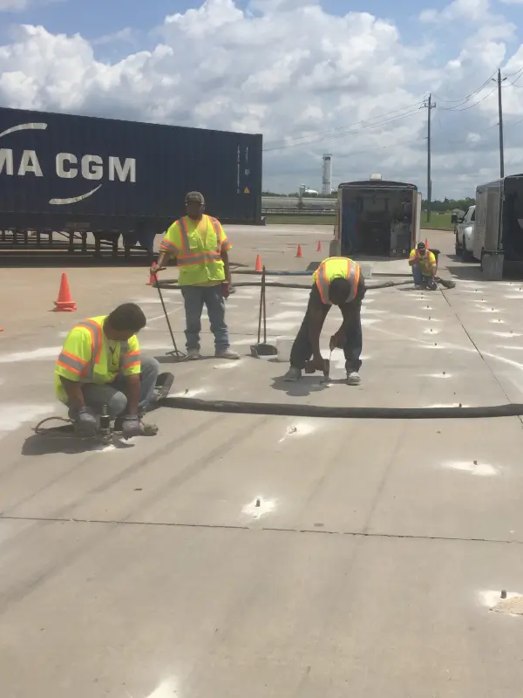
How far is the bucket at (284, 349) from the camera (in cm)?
782.8
